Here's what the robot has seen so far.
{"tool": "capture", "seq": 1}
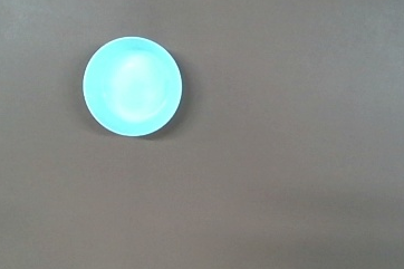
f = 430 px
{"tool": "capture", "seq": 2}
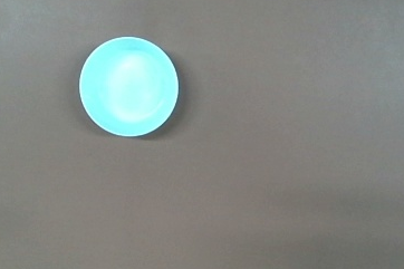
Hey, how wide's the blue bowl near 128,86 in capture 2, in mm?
123 mm
